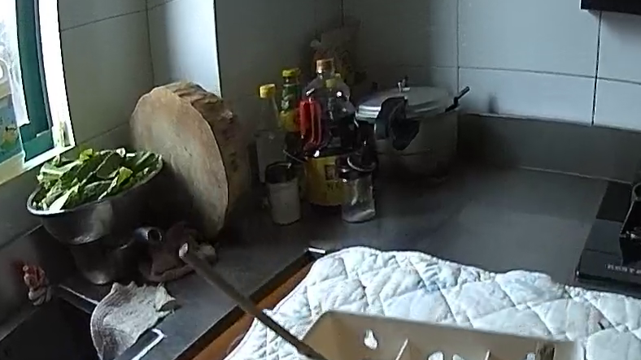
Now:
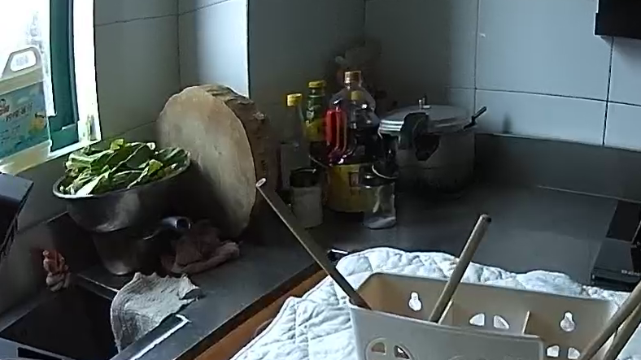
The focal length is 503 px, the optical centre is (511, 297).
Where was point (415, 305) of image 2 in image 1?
[371, 343]
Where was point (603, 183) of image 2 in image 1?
[592, 163]
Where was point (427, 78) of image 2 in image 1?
[408, 57]
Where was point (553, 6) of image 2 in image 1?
out of view
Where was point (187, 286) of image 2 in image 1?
[163, 297]
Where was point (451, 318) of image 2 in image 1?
out of view
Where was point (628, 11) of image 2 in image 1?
out of view
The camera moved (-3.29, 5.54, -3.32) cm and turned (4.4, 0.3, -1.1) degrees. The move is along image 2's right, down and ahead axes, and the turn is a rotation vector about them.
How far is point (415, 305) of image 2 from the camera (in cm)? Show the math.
Same point in image 1: (371, 343)
Lens distortion: small
Without the rotation = (371, 343) rotated by (-4.4, -0.3, 1.1) degrees = (366, 380)
Shift in y = 380 - 305 = 75 px
Pixels from centre = 380 - 297 = 83 px
Depth = (focal length · move down - pixels from centre · move ahead) / shift = (503 · 5.54 - 83 · (-3.32)) / 75 = (2786.62 - (-275.56)) / 75 = 3062.18 / 75 = 40.8 cm
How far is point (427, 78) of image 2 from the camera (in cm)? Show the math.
Same point in image 1: (408, 57)
Lens distortion: too large to triangulate
Depth by eye ≈ 120.0 cm
